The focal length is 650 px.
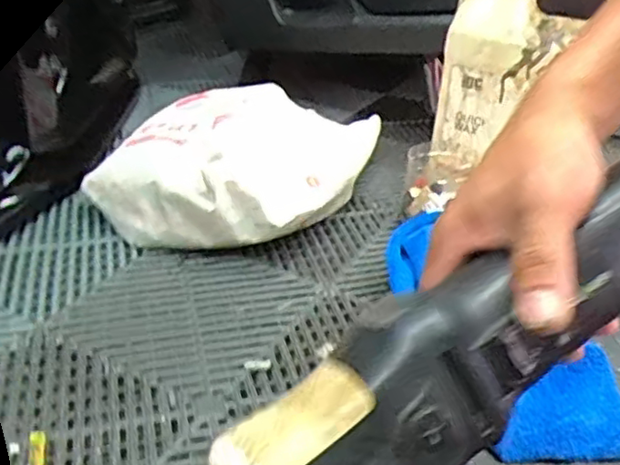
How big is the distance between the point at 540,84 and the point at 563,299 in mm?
121

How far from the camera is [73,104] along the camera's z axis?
890 mm

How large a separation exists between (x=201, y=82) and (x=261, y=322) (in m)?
0.71

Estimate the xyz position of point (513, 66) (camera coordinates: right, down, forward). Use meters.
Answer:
(0.217, -0.177, 0.696)

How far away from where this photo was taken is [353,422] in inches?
10.40

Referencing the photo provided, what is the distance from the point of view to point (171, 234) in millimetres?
706

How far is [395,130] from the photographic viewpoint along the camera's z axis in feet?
3.43

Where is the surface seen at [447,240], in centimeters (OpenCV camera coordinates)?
(7.0, 0.4, 33.3)

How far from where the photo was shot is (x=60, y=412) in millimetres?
533

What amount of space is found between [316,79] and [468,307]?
0.89 m

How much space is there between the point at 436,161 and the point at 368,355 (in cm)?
52.3

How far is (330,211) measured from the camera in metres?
0.79

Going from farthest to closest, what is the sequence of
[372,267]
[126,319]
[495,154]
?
[372,267], [126,319], [495,154]

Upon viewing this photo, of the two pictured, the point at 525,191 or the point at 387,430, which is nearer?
the point at 387,430

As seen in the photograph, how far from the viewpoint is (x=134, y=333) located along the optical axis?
60.6 centimetres

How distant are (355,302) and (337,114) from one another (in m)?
0.46

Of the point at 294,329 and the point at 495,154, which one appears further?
the point at 294,329

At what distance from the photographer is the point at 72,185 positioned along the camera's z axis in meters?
0.82

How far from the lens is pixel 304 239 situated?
76.0 cm

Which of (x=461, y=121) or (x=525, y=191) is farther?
(x=461, y=121)

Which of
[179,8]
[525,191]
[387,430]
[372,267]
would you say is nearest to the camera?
[387,430]

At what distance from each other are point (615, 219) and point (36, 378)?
0.48 m

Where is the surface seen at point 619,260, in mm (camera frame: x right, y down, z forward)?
(146, 13, 308)
